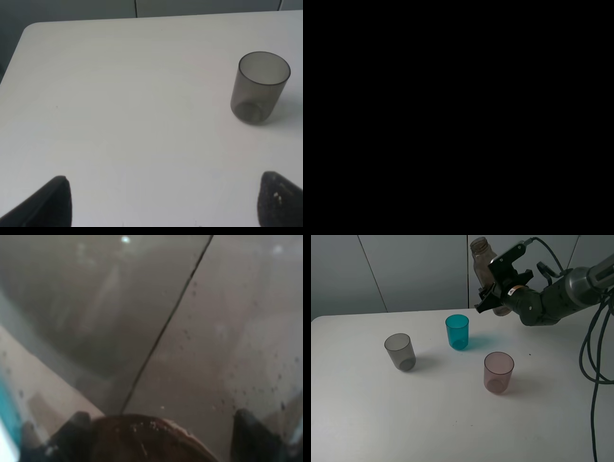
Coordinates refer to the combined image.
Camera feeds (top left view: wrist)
Where along the depth axis is the point at 271,152, counting from the camera? I need it in cm. Answer in JSON.
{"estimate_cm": 39.7}
As seen in the photo, which lies farther from the camera: the grey cup near 260,87 or the point at 101,100? Answer in JSON.
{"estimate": "point at 101,100"}
Estimate how far from the lens the point at 185,154 is. I need it in cm. Answer in JSON.
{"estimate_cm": 39.7}
Which one is more distant from the lens: the point at 195,199 or the point at 168,101? Answer in JSON.
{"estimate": "point at 168,101"}
Where along the depth axis is the point at 228,136, counting from the camera? I need it in cm. Answer in JSON.
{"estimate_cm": 41.9}
distance from camera to the point at 49,19? I need it in cm. Answer in JSON.
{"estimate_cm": 84.6}
